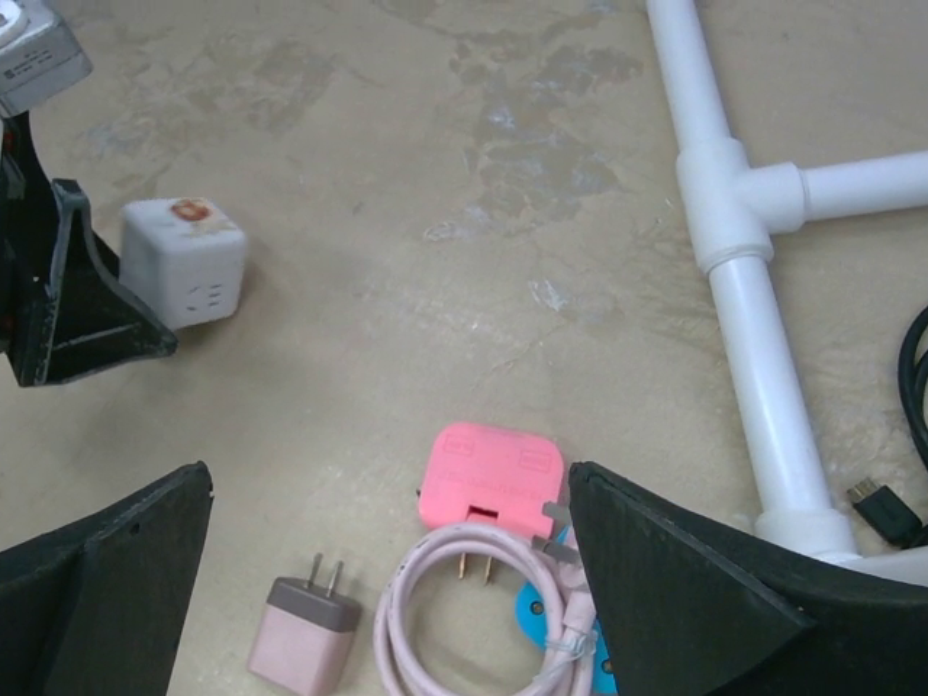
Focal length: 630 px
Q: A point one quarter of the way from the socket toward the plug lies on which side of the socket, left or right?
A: Right
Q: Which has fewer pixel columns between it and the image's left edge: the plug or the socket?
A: The socket
